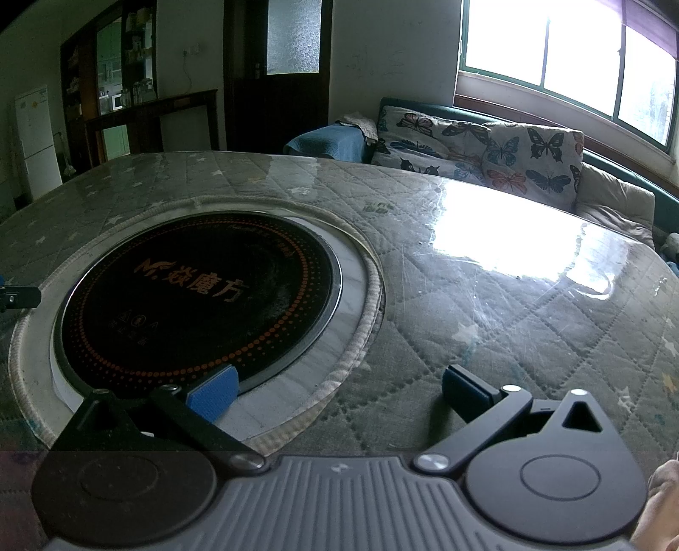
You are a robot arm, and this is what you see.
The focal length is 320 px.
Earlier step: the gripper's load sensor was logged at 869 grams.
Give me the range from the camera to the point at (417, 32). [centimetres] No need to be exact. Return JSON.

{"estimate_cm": 135}

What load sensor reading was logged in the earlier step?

869 grams.

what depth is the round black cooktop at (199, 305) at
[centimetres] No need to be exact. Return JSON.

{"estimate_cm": 20}

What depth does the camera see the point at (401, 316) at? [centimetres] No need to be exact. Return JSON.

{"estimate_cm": 20}

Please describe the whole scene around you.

My gripper's jaws are at the bottom of the view, over a table with a shiny grey quilted cover and a black panel set into it. Behind the table are a sofa with butterfly-patterned cushions, a bright window and a dark door with a glass pane. On the far left there is a white fridge near some dark wooden shelving.

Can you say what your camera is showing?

A gripper is over a table with a quilted grey cover and a round black cooktop, in a room with a sofa and a bright window.

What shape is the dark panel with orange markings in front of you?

Round.

